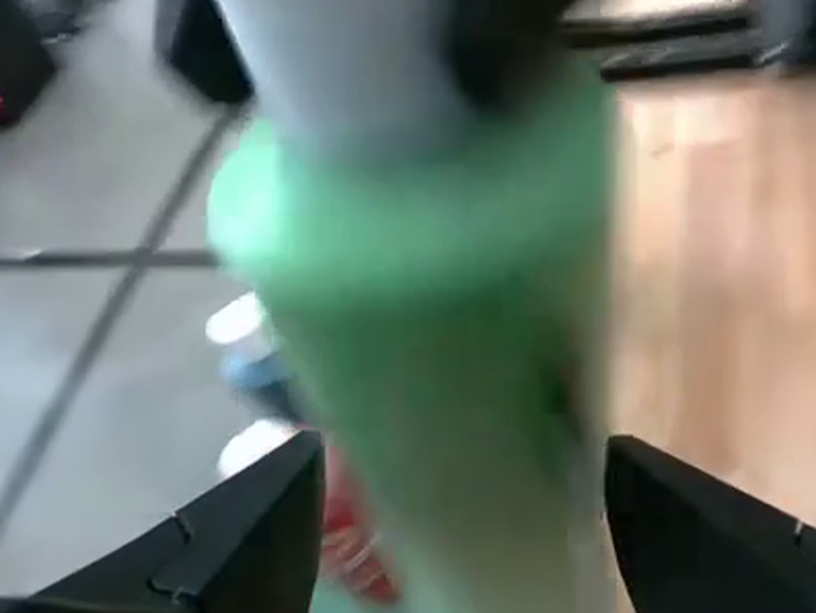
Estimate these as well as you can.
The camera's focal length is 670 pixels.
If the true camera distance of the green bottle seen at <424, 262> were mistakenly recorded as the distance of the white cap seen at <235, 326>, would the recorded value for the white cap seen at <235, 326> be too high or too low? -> too low
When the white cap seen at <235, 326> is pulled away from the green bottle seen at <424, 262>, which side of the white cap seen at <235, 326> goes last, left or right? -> right
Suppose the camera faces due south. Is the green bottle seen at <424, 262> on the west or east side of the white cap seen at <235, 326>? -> west
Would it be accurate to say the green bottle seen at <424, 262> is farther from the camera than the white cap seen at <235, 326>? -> no
